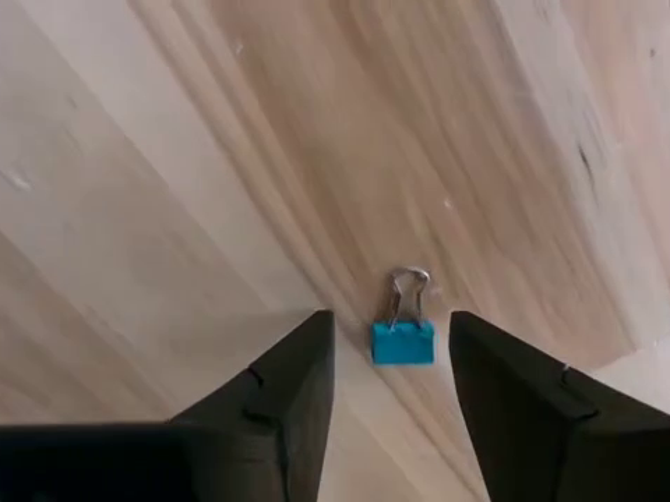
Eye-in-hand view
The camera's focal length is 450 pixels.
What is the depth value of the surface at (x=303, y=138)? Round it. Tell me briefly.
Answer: 10 centimetres or so.
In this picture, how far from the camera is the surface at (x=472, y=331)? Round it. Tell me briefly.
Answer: Approximately 9 centimetres.
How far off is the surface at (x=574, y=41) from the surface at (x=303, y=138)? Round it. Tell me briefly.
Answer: Straight line: 6 centimetres.
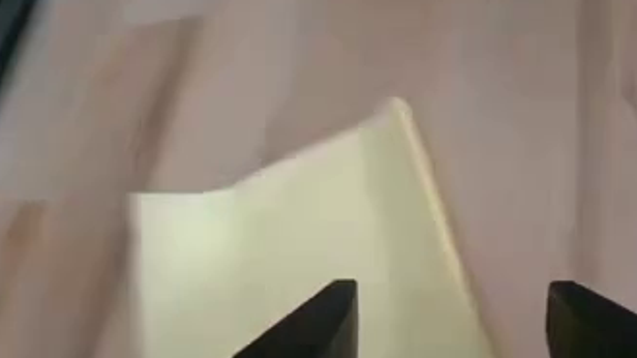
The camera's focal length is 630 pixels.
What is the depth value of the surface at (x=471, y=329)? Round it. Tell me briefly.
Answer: 13 centimetres or so.
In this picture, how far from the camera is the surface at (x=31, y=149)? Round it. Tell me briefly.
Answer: Approximately 23 centimetres.
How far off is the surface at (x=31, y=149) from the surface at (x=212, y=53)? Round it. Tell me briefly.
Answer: Straight line: 8 centimetres.
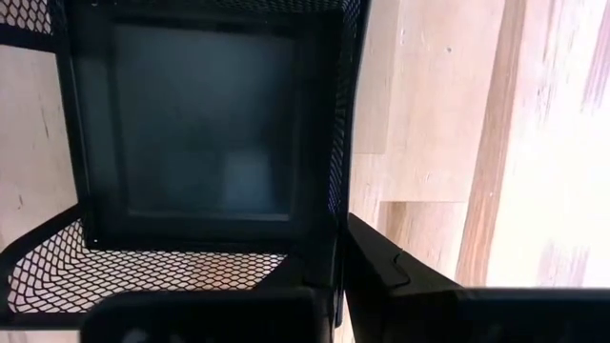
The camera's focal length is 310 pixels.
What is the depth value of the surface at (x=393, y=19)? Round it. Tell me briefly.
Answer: 12 centimetres or so.
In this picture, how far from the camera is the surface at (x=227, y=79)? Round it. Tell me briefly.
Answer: Approximately 12 centimetres.
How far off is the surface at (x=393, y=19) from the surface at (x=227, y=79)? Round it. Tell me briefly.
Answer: Straight line: 7 centimetres.
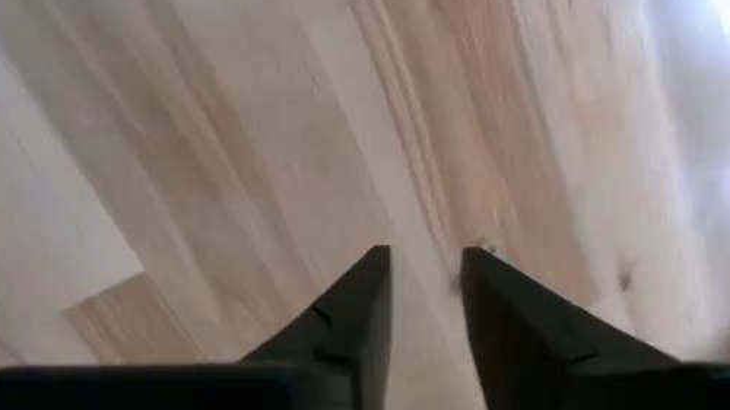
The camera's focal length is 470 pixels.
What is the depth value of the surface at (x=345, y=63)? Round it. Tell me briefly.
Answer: 17 centimetres or so.
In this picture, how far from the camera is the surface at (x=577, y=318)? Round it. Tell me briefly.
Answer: Approximately 7 centimetres.
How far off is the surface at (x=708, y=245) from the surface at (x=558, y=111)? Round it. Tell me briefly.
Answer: Straight line: 12 centimetres.
